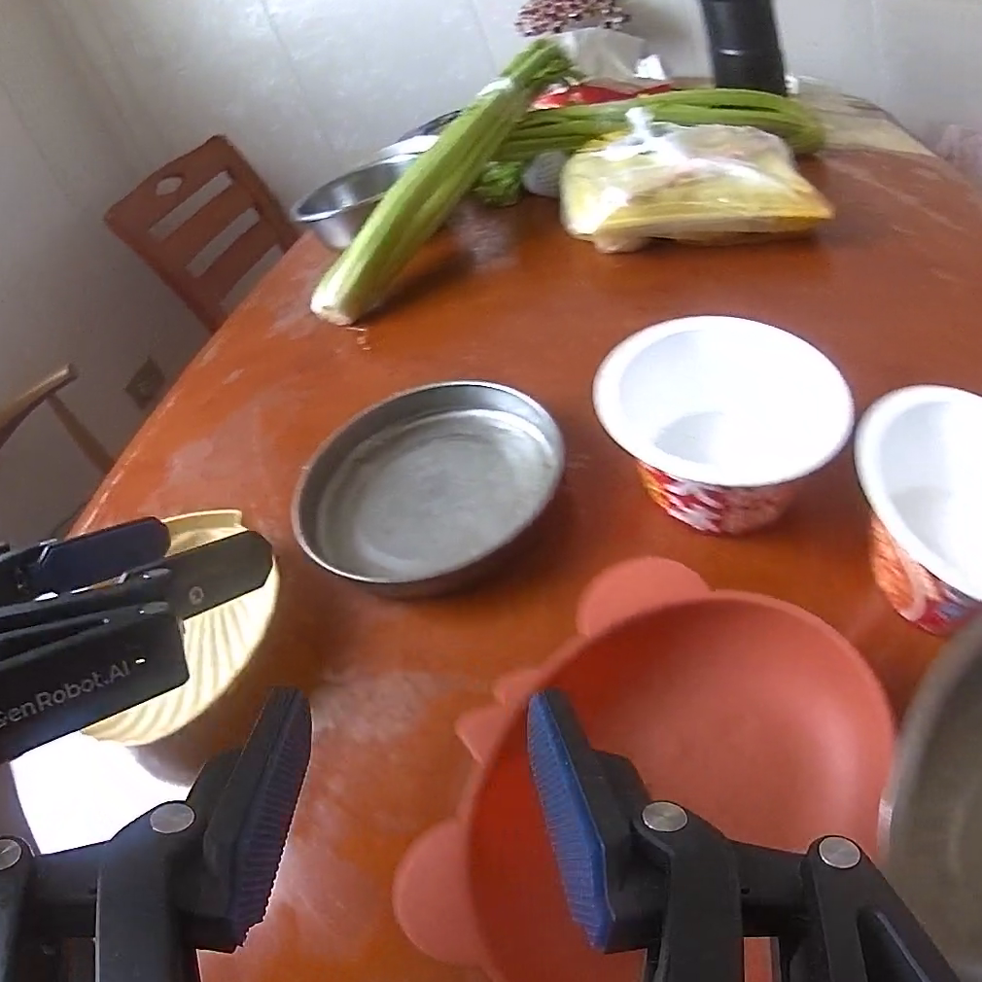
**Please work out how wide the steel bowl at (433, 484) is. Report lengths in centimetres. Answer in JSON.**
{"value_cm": 13.3}

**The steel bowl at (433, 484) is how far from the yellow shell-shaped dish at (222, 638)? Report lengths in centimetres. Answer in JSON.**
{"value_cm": 13.4}

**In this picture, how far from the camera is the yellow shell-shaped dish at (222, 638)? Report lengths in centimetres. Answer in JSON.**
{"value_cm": 28.7}

